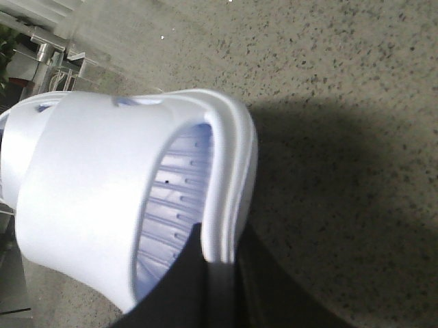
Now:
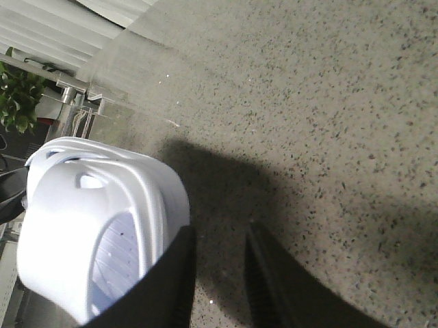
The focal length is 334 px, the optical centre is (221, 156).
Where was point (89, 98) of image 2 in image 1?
[69, 57]
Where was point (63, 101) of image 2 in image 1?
[39, 59]
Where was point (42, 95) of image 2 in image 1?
[14, 51]
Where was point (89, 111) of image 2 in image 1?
[69, 73]
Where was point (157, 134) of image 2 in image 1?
hidden
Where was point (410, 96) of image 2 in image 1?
out of view
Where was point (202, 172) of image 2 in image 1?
hidden
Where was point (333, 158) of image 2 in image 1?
out of view
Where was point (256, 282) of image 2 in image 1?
on the gripper
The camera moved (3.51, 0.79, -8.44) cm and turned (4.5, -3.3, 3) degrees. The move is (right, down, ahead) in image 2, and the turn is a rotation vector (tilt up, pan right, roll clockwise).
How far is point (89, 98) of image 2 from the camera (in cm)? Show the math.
Match in image 1: (69, 57)
Lens distortion: small
Corrected for the turn = (69, 57) rotated by (-4.5, 3.3, -3) degrees = (90, 94)
Disparity in y = 94 - 98 = -4 px, too small to triangulate
Depth ≈ 106.4 cm
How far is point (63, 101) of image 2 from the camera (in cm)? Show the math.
Match in image 1: (39, 59)
Lens distortion: small
Corrected for the turn = (39, 59) rotated by (-4.5, 3.3, -3) degrees = (62, 98)
Disparity in y = 98 - 101 = -3 px, too small to triangulate
Depth ≈ 111.0 cm
